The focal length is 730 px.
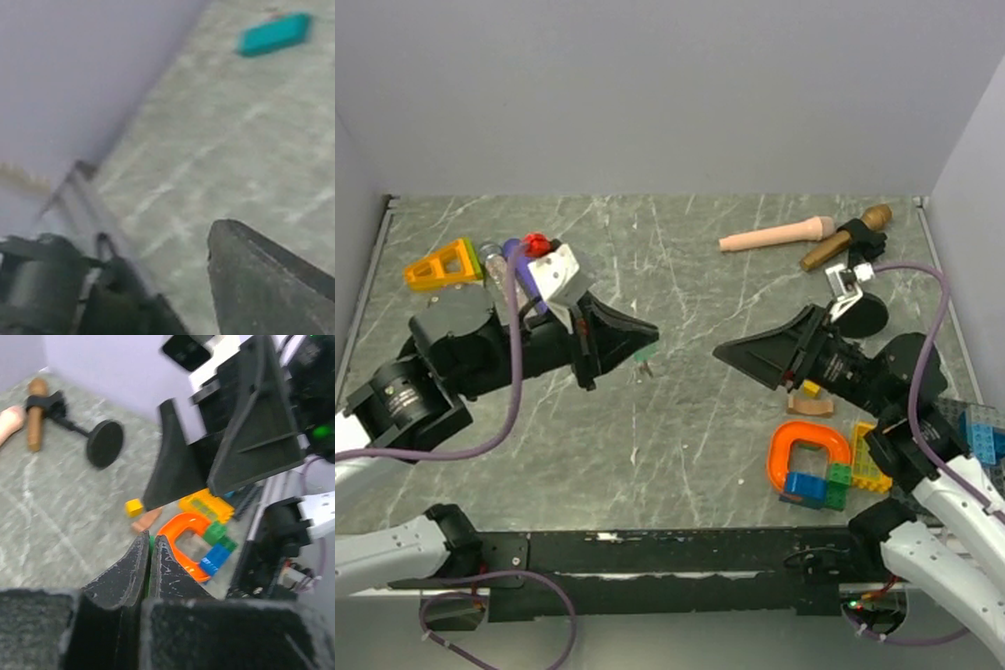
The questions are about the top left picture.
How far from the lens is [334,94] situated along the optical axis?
607 mm

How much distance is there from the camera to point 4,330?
56.0 cm

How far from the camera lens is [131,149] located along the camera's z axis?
0.814 m

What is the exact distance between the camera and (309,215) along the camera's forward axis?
0.569 meters

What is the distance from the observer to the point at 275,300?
0.114 metres

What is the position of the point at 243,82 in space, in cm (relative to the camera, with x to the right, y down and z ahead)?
(6.8, -8.0, 70.8)

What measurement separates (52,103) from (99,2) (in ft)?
0.421

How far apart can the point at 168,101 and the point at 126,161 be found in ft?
0.264

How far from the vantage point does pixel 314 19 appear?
0.671 meters

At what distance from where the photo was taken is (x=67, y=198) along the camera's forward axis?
0.870m

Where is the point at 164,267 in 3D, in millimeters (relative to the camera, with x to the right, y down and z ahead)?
(-5, 89, 672)

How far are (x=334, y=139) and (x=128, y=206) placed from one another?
0.836ft

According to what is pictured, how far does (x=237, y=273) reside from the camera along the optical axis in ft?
0.437

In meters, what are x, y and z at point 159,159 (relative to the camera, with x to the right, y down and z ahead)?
(-0.011, -0.008, 0.759)

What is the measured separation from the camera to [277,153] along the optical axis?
0.627 meters
